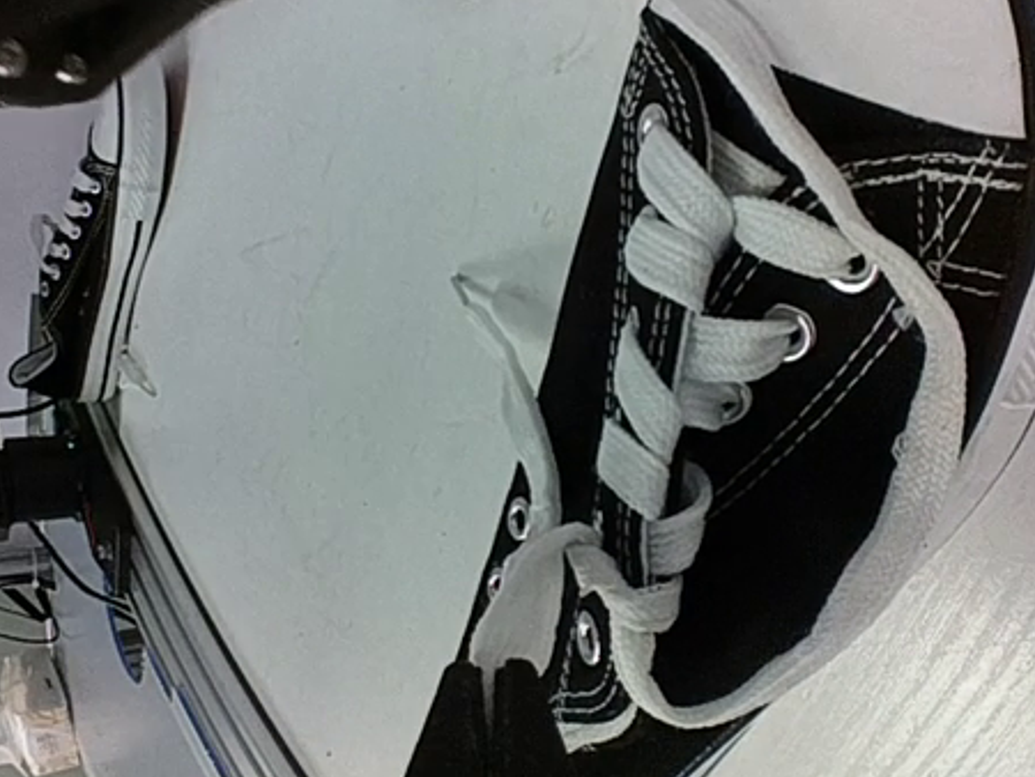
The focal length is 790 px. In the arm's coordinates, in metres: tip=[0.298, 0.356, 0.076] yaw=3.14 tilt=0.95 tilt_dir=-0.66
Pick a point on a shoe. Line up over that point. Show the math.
Shoe: at (93, 251)
Going straight down, the gripper lands at: (624, 638)
Error right in the image ≈ -0.404 m
Error up in the image ≈ 0.096 m
Image right, in the arm's axes = (cos(yaw), sin(yaw)) = (cos(3.14), sin(3.14)) = (-1.000, 0.002)
Image up, in the arm's axes = (-sin(yaw), cos(yaw)) = (-0.002, -1.000)
Move = error right × image right + error up × image up = -0.404 × (-1.000, 0.002) + 0.096 × (-0.002, -1.000) = (0.404, -0.097) m
New position = tip + move = (0.298, 0.356) + (0.404, -0.097) = (0.702, 0.259) m
Distance to move = √(0.404² + (-0.097)²) = 0.415 m
Lined up already (within 0.02 m)? 0.415 ≥ 0.02, so no
